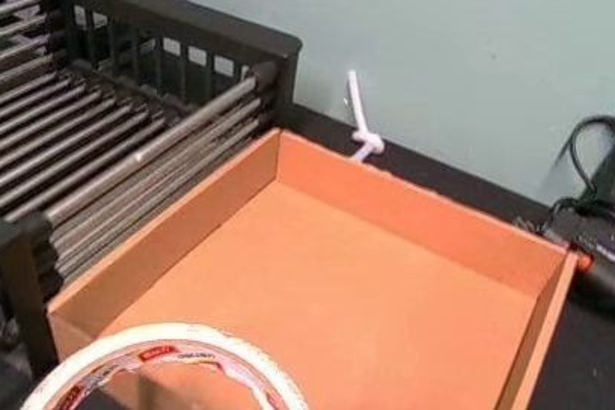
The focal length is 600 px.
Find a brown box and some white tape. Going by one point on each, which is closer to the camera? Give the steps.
Brown box: pixel (409, 309), depth: about 33.8 cm
White tape: pixel (165, 344), depth: about 18.9 cm
Comparison: 18.9 < 33.8
Closer to the camera: white tape
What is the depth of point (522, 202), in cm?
42.7
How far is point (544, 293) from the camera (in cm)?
33.4
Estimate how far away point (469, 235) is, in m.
0.358
